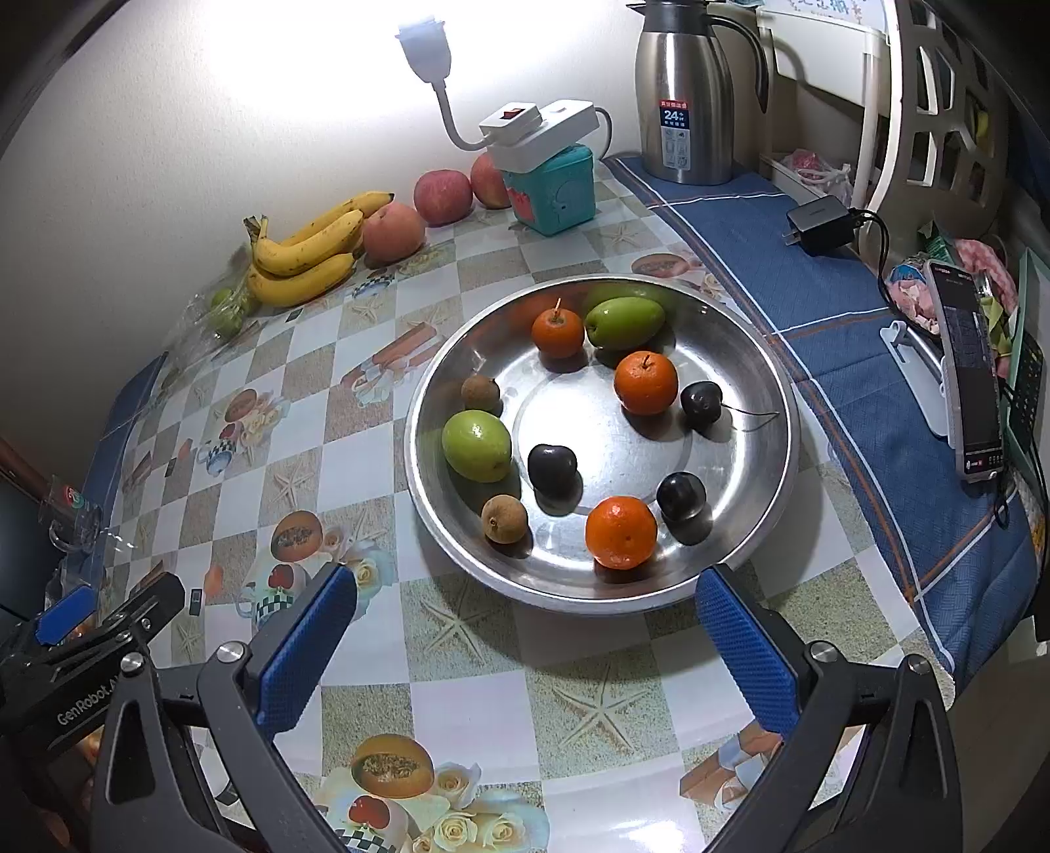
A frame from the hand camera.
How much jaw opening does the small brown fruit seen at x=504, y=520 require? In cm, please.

2.4 cm

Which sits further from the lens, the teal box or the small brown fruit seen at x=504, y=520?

the teal box

